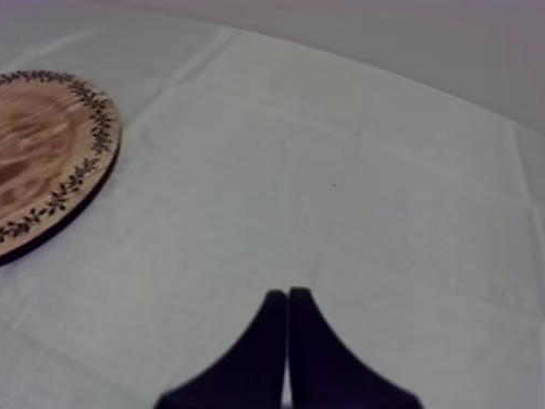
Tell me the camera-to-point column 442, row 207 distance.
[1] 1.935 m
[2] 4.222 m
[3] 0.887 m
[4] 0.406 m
[4] 0.406 m
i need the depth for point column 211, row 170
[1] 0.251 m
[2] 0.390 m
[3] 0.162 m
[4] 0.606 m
[2] 0.390 m
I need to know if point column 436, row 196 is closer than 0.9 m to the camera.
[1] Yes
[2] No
[1] Yes
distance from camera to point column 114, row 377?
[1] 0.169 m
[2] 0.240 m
[2] 0.240 m
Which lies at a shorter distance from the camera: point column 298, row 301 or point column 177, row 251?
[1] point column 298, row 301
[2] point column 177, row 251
[1] point column 298, row 301
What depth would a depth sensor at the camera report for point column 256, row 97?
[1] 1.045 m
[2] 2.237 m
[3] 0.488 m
[3] 0.488 m
